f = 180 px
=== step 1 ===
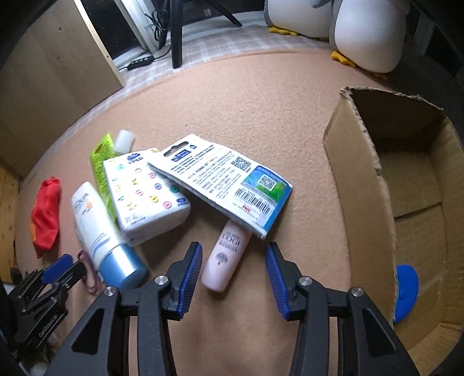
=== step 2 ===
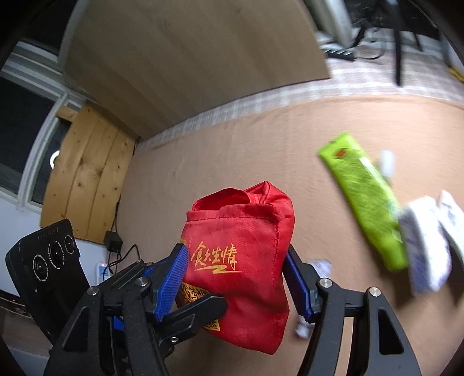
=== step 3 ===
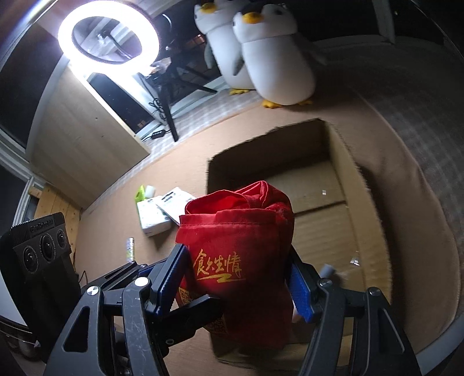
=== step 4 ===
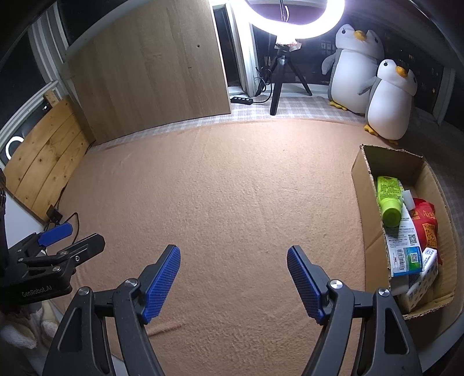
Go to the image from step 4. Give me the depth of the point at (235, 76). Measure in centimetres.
around 47.5 cm

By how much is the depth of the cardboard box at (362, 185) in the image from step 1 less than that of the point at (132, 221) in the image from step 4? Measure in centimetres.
21.2 cm

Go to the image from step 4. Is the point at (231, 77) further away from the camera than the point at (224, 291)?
yes

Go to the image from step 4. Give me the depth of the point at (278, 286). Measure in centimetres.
around 20.1 cm

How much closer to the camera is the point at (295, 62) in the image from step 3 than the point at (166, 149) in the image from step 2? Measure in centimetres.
20.1 cm

